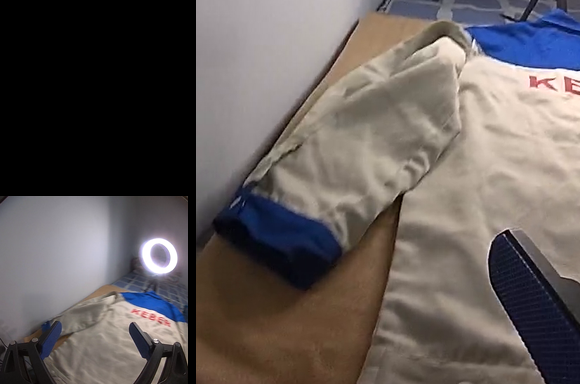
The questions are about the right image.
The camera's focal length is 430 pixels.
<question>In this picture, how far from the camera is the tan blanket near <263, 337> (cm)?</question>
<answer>Roughly 31.2 cm from the viewpoint.</answer>
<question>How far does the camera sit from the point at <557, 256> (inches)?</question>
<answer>Its depth is about 15.4 in.</answer>
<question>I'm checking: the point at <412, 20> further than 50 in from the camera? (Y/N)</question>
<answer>N</answer>
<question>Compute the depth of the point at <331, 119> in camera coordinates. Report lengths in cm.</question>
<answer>50.6 cm.</answer>
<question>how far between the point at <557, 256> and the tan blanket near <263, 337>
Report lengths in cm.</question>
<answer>Around 27.2 cm, point to point.</answer>
